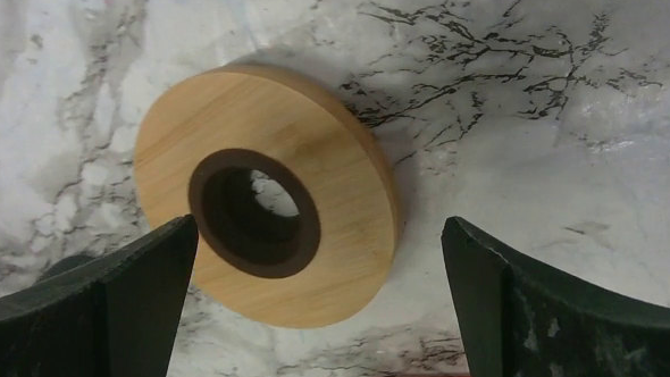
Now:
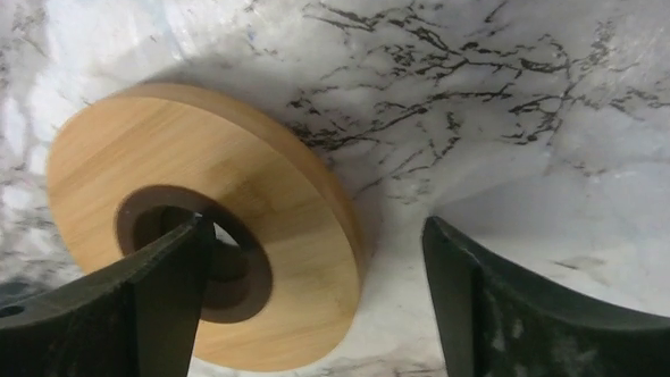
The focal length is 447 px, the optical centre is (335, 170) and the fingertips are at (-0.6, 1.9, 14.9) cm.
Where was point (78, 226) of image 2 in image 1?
[155, 190]
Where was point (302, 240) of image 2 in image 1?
[348, 196]
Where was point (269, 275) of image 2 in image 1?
[318, 230]
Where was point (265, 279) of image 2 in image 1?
[314, 234]
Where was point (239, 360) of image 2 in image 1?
[282, 317]
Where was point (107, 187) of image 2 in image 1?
[186, 152]
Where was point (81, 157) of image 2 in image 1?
[168, 126]
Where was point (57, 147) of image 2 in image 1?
[148, 118]
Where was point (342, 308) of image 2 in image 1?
[378, 260]
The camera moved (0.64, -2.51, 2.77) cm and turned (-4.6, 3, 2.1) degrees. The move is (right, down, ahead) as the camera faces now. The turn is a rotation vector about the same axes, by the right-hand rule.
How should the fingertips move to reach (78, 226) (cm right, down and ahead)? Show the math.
In image 1: (155, 190)
Lens distortion: small
Without the rotation = (155, 190) rotated by (4.6, -3, -2.1) degrees = (128, 161)
Parallax in y = 161 - 226 = -65 px
Pixels from centre = 161 - 170 = -9 px
Depth = (focal length * move down - pixels from centre * move ahead) / parallax = (447 * (-2.51) - (-9) * 2.77) / (-65) = (-1121.97 - (-24.93)) / (-65) = -1097.04 / (-65) = 16.9 cm
Right of the camera = (x - centre x) * depth / focal length = (78 - 335) * 16.9 / 447 = -9.7 cm
Down from the camera = (y - centre y) * depth / focal length = (226 - 170) * 16.9 / 447 = 2.1 cm
From the fingertips = (right, down, depth) - fingertips = (-9.7, 2.1, 16.9) - (-0.6, 1.9, 14.9) = (-9.1, 0.2, 2.0) cm
Between the fingers? no
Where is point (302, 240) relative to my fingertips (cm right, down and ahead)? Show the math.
In image 1: (348, 196)
Lens distortion: small
Without the rotation = (348, 196) rotated by (4.6, -3, -2.1) degrees = (325, 160)
Parallax in y = 160 - 240 = -80 px
Pixels from centre = 160 - 170 = -10 px
Depth = (focal length * move down - pixels from centre * move ahead) / parallax = (447 * (-2.51) - (-10) * 2.77) / (-80) = (-1121.97 - (-27.7)) / (-80) = -1094.27 / (-80) = 13.7 cm
Right of the camera = (x - centre x) * depth / focal length = (302 - 335) * 13.7 / 447 = -1.0 cm
Down from the camera = (y - centre y) * depth / focal length = (240 - 170) * 13.7 / 447 = 2.1 cm
From the fingertips = (right, down, depth) - fingertips = (-1.0, 2.1, 13.7) - (-0.6, 1.9, 14.9) = (-0.4, 0.2, -1.2) cm
Between the fingers? yes
